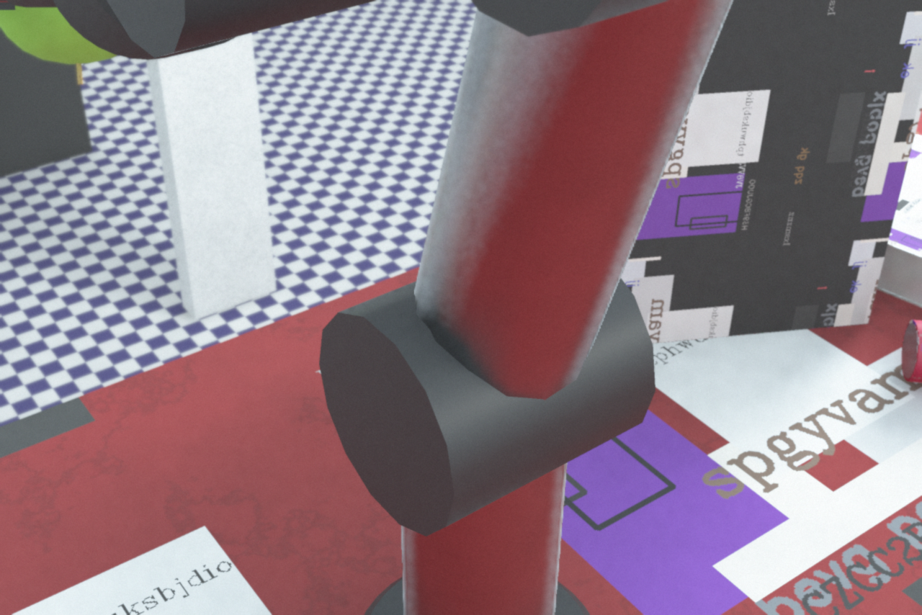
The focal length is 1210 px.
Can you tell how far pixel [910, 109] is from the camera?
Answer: Around 615 mm.
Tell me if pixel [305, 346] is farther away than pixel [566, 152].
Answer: yes
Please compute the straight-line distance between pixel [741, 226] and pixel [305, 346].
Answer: About 245 mm, straight-line.
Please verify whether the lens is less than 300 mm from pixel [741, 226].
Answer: no
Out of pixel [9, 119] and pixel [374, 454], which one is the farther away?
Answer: My answer is pixel [9, 119].
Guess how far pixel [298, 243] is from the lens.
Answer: 2373 mm or so.
